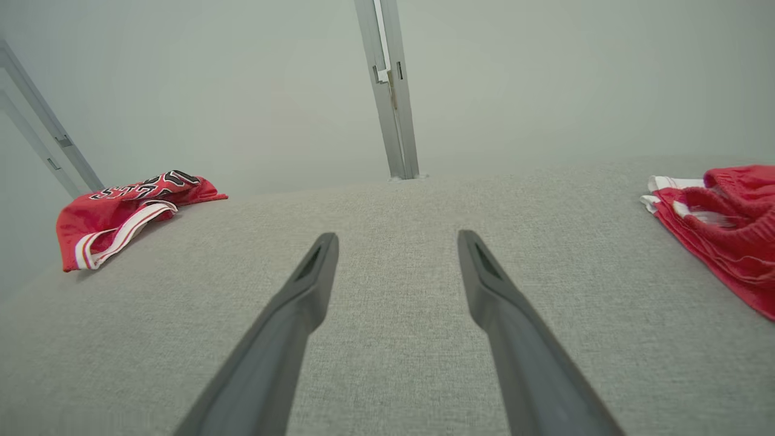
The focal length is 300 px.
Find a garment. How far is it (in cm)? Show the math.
Location: (106, 215)
Edge pixels: (60, 247), (191, 176)
Size in the image = sqrt((191 - 60)^2 + (247 - 176)^2) = 149 px
Physical size: about 21.5 cm
Distance from the camera = focal length * physical size / size in the image = 300 * 21.5 / 149 = 43.3 cm
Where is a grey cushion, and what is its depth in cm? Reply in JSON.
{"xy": [119, 333], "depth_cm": 27.1}
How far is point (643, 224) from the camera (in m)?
0.27
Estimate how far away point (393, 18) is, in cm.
58.6
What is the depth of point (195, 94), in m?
0.73
